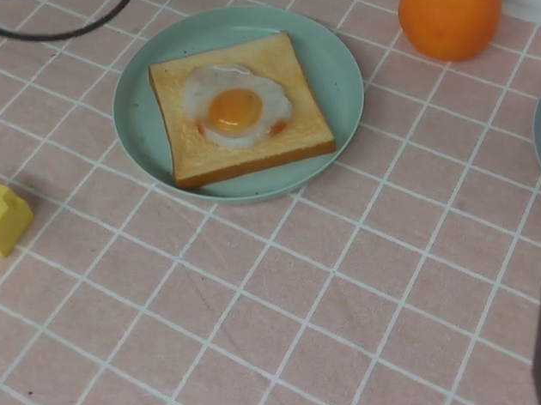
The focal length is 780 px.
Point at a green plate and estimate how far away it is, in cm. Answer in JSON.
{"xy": [223, 27], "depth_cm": 65.0}
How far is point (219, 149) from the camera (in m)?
0.56
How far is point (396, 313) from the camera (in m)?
0.49
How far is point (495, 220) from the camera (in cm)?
53.2
